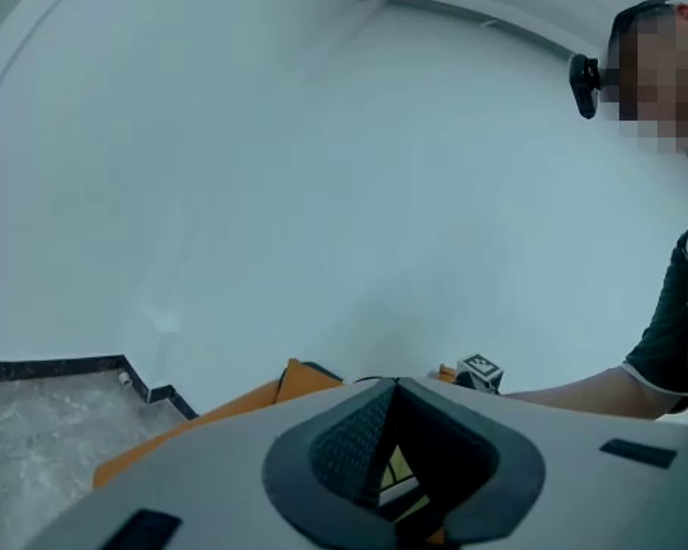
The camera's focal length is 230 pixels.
1. What's the z-distance of point (555, 87) from the camera? In mm, please. No need to be exact. Reply in plain English.
Point (555, 87) appears at a camera distance of 633 millimeters.
2. Find the distance between point (583, 318) and the camera. In mm, please. No need to be exact. Reply in plain English.
Relative to the camera, point (583, 318) sits at a depth of 580 millimeters.
3. Of point (603, 188) and point (204, 419), which is a longer way from the camera? Reply in plain English.
Comparing point (204, 419) and point (603, 188), the more distant object is point (603, 188).
4. Please compute the straight-line distance between point (603, 188) and point (512, 106). In mm, please. No need to be exact. Reply in plain English.
As the crow flies, point (603, 188) to point (512, 106) is 567 millimeters.
5. Estimate depth: point (454, 320). In mm, please. No need to be exact. Reply in plain English.
Point (454, 320) has a depth from the camera of 721 millimeters.
